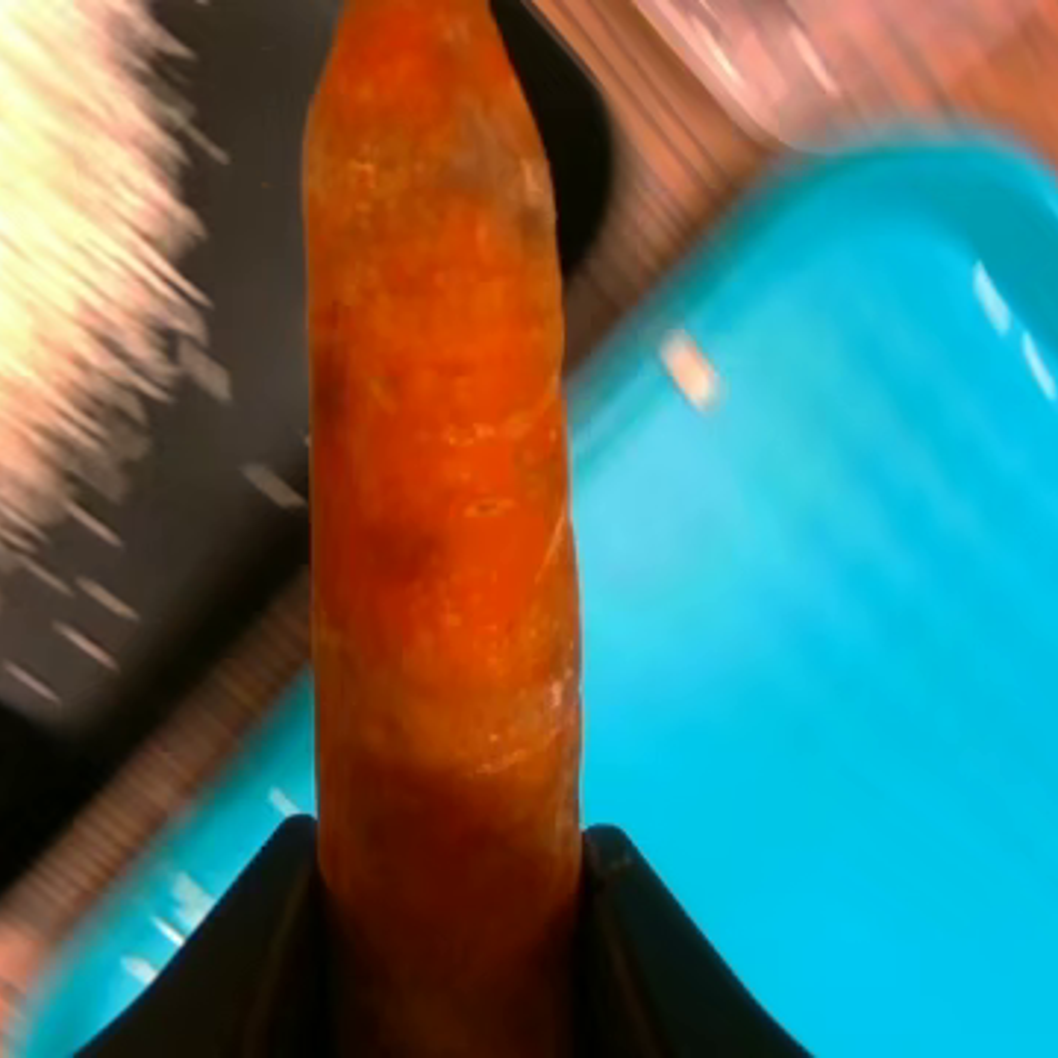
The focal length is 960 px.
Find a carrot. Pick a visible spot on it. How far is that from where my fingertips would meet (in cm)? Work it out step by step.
Where the fingertips would meet: pixel (442, 869), depth ≈ 9.5 cm
Carrot: pixel (445, 592), depth ≈ 7.2 cm
Forward = object depth − fingertip depth = 7.2 − 9.5 = -2.3 cm
Right of the fingertips ≈ 0.0 cm
Down from the fingertips ≈ -2.9 cm
Straight-line distance = √(forward² + right² + down²) = √((-2.3)² + 0.0² + (-2.9)²) = 3.7 cm
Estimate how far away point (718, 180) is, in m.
0.194
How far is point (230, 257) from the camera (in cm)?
18.0
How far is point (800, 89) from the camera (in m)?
0.192
